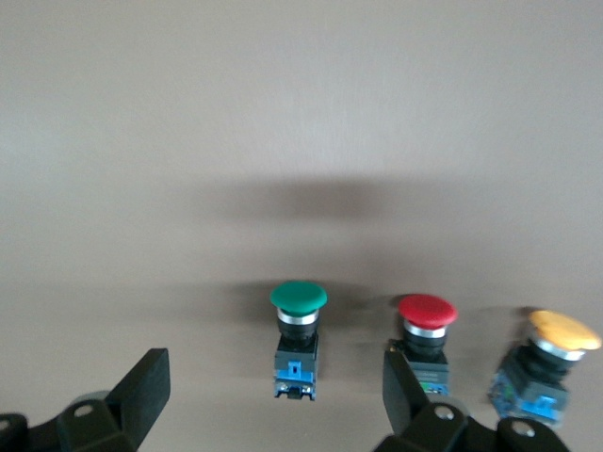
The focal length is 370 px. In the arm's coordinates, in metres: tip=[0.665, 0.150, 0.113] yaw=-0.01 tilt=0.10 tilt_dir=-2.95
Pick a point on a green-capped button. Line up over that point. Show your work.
Green-capped button: at (298, 298)
Spot straight below the gripper: (299, 299)
Offset right in the picture ≈ -0.001 m
Offset up in the picture ≈ -0.001 m
Picture right, in the arm's axes = (cos(yaw), sin(yaw)) = (cos(-0.01), sin(-0.01)) = (1.000, -0.010)
Picture up, in the arm's axes = (-sin(yaw), cos(yaw)) = (0.010, 1.000)
Move = offset right * picture right + offset up * picture up = -0.001 * (1.000, -0.010) + (-0.001) * (0.010, 1.000) = (-0.001, -0.001) m
Goal = tip + move = (0.665, 0.150) + (-0.001, -0.001) = (0.664, 0.149) m
Length of the move = sqrt((-0.001)^2 + (-0.001)^2) = 0.001 m
Already lined up (within 0.02 m)? 0.001 < 0.02, so yes
